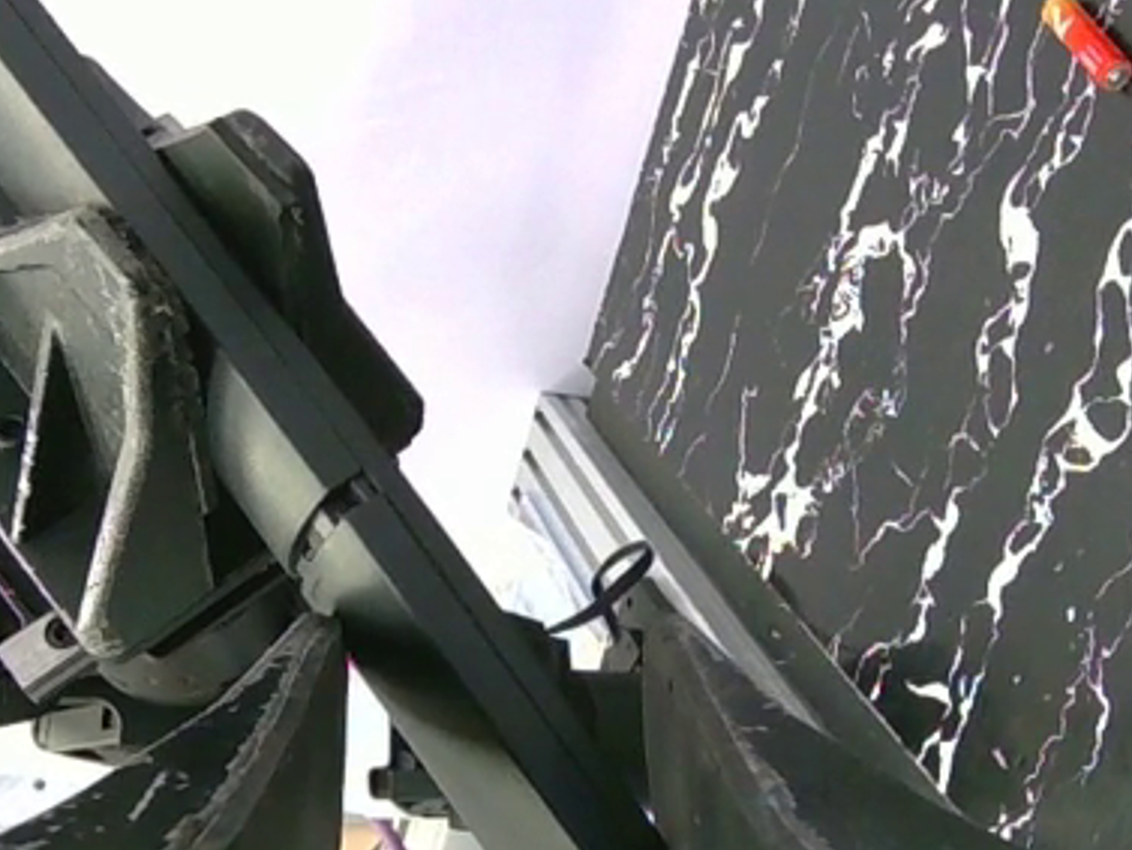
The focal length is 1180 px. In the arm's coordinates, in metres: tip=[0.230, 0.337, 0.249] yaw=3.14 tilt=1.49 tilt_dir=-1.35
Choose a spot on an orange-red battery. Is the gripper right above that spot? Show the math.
Orange-red battery: at (1097, 55)
Where the gripper would land: right of the image
Gap right in the image ~ -0.048 m
Gap up in the image ~ 0.230 m
Image right, in the arm's axes = (cos(yaw), sin(yaw)) = (cos(3.14), sin(3.14)) = (-1.000, 0.002)
Image up, in the arm's axes = (-sin(yaw), cos(yaw)) = (-0.002, -1.000)
Move = gap right * image right + gap up * image up = -0.048 * (-1.000, 0.002) + 0.230 * (-0.002, -1.000) = (0.048, -0.230) m
New position = tip + move = (0.230, 0.337) + (0.048, -0.230) = (0.278, 0.107) m
Length of the move = sqrt(0.048**2 + (-0.230)**2) = 0.235 m
Lined up (within 0.02 m)? 0.235 >= 0.02, so no
